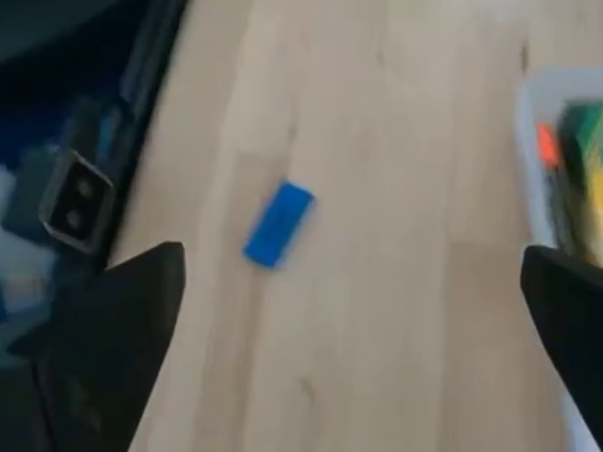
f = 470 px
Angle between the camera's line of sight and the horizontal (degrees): 69
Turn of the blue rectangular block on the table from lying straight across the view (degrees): 63
